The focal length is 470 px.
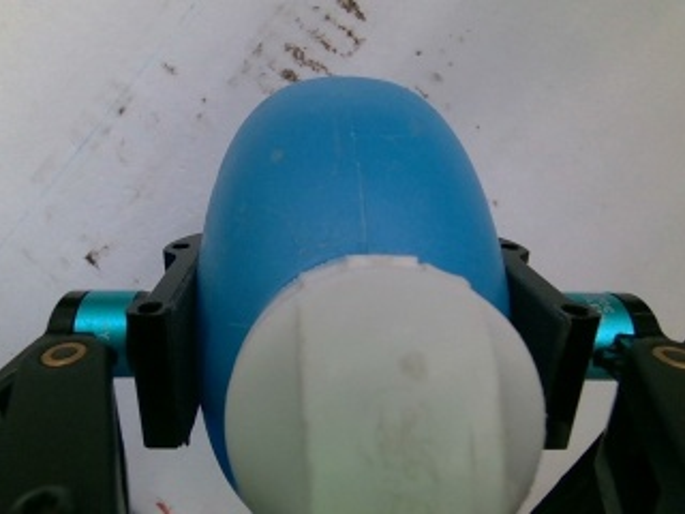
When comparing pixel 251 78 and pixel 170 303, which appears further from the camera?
pixel 251 78

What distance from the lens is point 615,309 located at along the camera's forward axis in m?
0.095

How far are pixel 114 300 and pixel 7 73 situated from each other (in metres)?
0.207

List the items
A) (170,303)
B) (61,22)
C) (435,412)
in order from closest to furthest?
1. (435,412)
2. (170,303)
3. (61,22)

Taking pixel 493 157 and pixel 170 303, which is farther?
pixel 493 157

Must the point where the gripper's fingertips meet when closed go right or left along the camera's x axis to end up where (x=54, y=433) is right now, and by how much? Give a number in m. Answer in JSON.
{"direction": "left", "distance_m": 0.035}

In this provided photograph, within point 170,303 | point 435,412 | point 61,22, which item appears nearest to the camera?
point 435,412

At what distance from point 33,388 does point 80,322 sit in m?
0.023

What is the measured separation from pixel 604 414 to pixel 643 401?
21.0 cm

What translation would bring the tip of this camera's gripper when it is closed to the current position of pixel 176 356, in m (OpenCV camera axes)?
(-0.029, 0.011, -0.032)

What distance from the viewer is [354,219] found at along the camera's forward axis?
0.272ft

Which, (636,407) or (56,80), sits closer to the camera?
(636,407)

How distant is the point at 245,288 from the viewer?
8.2 cm

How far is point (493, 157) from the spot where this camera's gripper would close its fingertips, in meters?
0.159

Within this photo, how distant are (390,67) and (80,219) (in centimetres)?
17.4

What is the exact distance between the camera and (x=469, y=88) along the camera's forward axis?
9.41 inches

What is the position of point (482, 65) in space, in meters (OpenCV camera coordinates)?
(0.069, -0.096, 0.239)

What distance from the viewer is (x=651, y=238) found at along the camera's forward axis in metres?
0.250

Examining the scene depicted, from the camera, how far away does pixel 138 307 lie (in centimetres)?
8.0

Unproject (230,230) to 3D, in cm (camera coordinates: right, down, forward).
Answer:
(-2.2, -0.5, 8.8)

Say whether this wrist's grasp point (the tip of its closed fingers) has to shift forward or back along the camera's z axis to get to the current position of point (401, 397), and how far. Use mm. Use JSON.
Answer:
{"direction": "back", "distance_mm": 58}

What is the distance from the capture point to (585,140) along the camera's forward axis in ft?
0.803

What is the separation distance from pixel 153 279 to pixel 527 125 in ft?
0.671

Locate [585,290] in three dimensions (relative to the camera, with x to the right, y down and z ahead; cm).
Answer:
(12.3, 1.7, 24.8)

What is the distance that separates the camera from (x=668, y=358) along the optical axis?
7.8 cm

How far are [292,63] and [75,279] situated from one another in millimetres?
155

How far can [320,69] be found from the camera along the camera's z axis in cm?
23.2
